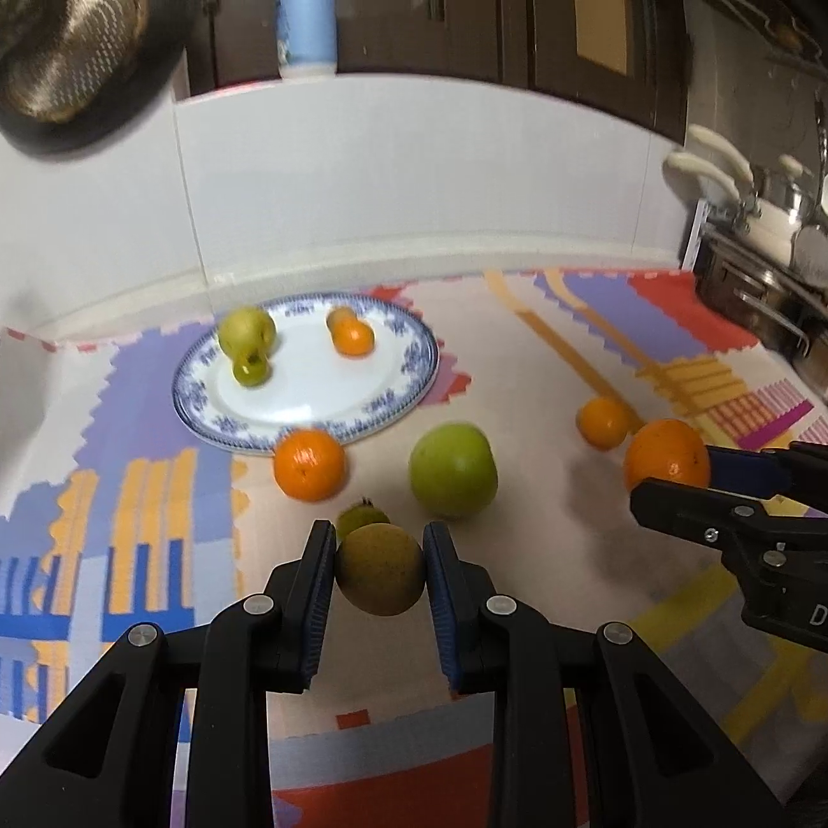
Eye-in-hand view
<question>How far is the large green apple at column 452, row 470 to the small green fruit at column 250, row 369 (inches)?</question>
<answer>~6.9 in</answer>
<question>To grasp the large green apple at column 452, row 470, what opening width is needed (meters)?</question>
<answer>~0.043 m</answer>
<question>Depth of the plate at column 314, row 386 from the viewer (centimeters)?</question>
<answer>~29.4 cm</answer>
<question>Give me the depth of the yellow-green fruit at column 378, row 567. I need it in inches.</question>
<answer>~3.9 in</answer>
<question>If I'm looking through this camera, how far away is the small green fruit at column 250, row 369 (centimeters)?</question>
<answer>~28.1 cm</answer>
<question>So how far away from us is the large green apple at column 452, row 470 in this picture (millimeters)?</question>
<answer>~185 mm</answer>
